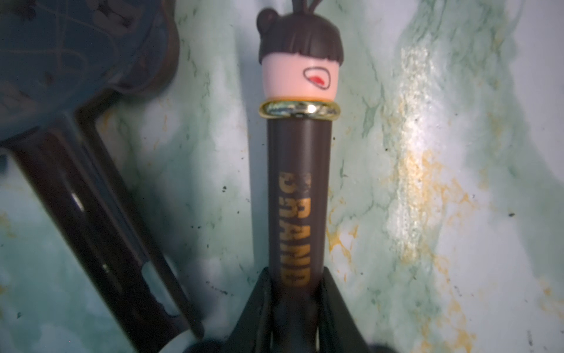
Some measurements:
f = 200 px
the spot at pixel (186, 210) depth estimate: 9.5 centimeters.
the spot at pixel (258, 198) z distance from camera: 9.3 centimeters.
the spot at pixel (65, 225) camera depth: 8.2 centimeters.
